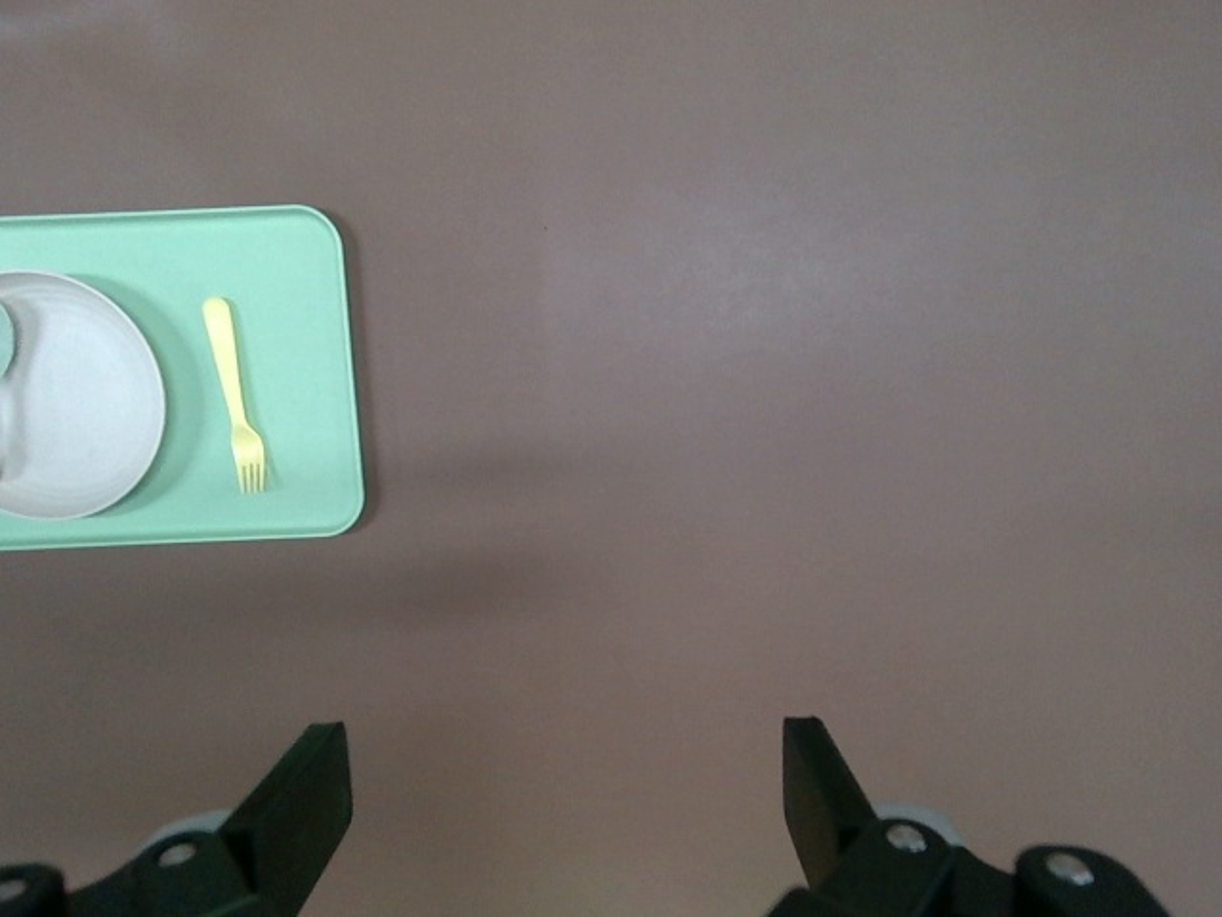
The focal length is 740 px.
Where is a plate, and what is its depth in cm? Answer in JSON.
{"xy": [75, 404], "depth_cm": 59.7}
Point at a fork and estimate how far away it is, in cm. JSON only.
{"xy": [231, 371], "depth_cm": 59.4}
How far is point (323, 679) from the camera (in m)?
0.64
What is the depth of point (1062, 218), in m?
0.58
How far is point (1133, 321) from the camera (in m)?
0.60
